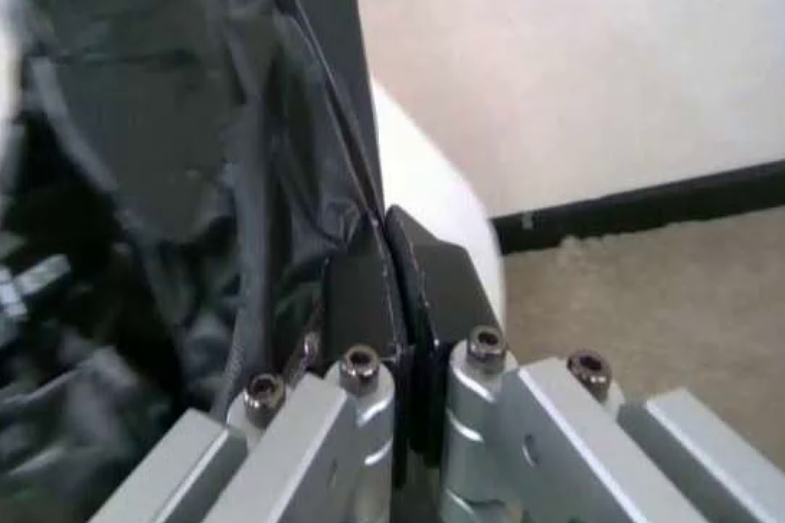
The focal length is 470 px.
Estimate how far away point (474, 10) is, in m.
0.430
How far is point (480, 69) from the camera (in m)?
0.467
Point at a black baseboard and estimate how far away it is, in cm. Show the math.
Location: (638, 208)
Edges: (644, 189), (651, 227)
Size in pixels = √((651 - 644)² + (227 - 189)²) = 39 px
Actual size ≈ 4.6 cm
Depth = focal length × actual size / size in pixels = 470 × 4.6 / 39 = 55.4 cm
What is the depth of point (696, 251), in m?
0.536
